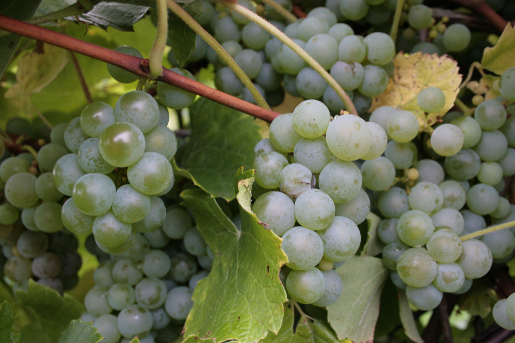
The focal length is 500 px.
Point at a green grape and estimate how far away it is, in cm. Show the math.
Location: (121, 144)
Edges: (100, 150), (144, 138)
Apparent span = sqrt((144 - 100)^2 + (150 - 138)^2) = 46 px
Physical span ≈ 1.5 cm
Distance from the camera = focal length * physical span / apparent span = 500 * 1.5 / 46 = 16.3 cm
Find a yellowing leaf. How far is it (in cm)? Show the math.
Location: (419, 81)
Edges: (373, 100), (458, 69)
Apparent span = sqrt((458 - 373)^2 + (100 - 69)^2) = 90 px
Physical span ≈ 4.1 cm
Distance from the camera = focal length * physical span / apparent span = 500 * 4.1 / 90 = 22.8 cm
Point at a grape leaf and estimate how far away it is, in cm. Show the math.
Location: (218, 146)
Edges: (211, 195), (224, 106)
Apparent span = sqrt((224 - 211)^2 + (195 - 106)^2) = 90 px
Physical span ≈ 4.1 cm
Distance from the camera = focal length * physical span / apparent span = 500 * 4.1 / 90 = 22.8 cm
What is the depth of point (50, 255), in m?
0.243
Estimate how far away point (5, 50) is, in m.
0.186
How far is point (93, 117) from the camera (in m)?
0.173
